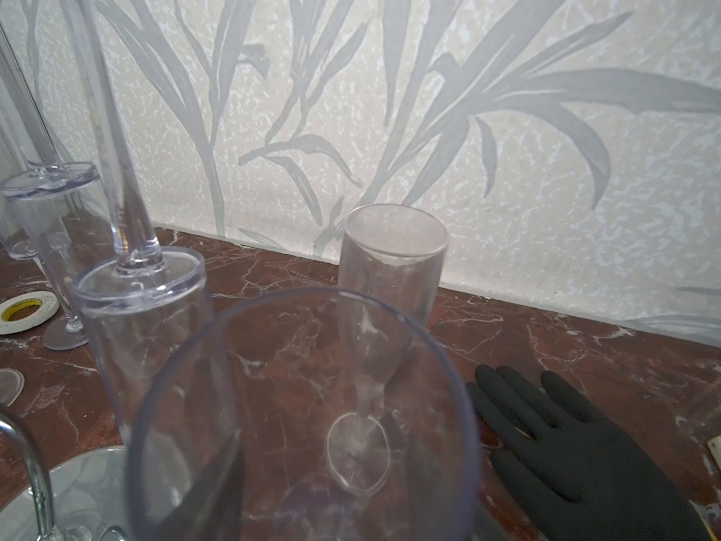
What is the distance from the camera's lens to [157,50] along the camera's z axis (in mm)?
430

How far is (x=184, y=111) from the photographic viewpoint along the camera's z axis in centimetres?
47.1

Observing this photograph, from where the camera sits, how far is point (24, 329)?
32.3 cm

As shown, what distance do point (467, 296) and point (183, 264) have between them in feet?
1.401

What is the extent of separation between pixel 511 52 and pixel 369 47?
0.527 feet

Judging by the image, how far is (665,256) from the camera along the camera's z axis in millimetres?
445

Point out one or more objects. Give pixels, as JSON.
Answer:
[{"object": "clear plastic flute-shaped wine glass", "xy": [302, 422]}]

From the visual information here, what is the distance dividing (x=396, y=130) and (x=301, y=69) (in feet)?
0.498

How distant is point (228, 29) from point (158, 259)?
0.446m

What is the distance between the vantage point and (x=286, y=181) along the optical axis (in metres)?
0.498

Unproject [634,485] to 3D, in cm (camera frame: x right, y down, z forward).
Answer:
(20.2, 15.0, 25.6)

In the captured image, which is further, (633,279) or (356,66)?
(633,279)

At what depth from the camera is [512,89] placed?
0.385 meters

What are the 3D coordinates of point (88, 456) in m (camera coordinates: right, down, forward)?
(-0.223, 0.143, 0.220)

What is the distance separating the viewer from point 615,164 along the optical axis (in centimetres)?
40.5

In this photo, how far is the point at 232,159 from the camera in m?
0.498

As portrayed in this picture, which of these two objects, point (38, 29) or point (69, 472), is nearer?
point (69, 472)

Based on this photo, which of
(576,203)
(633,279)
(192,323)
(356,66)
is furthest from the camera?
(633,279)
